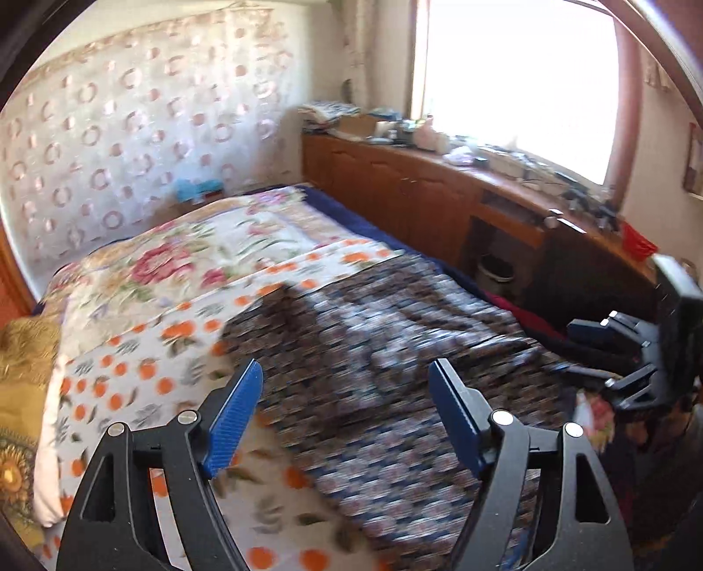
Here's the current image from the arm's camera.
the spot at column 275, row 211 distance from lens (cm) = 113.3
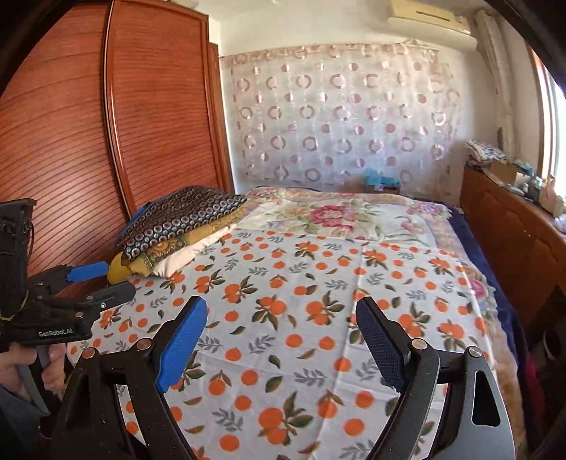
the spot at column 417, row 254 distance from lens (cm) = 36.9
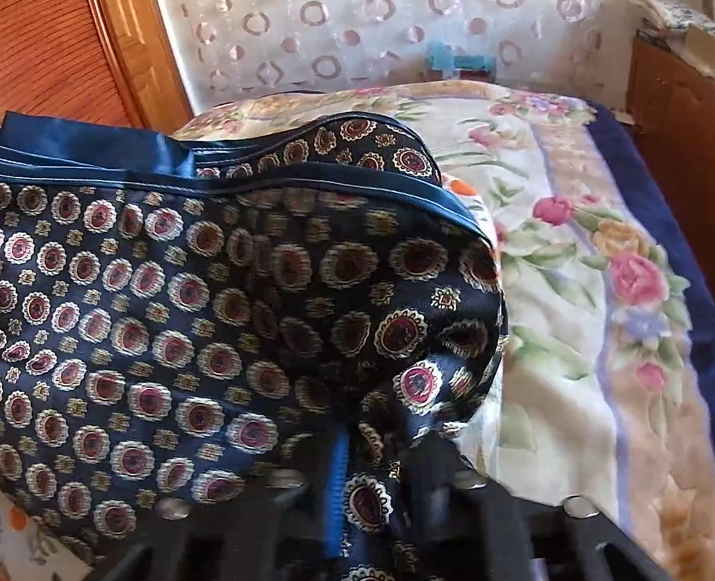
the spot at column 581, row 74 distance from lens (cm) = 135.8
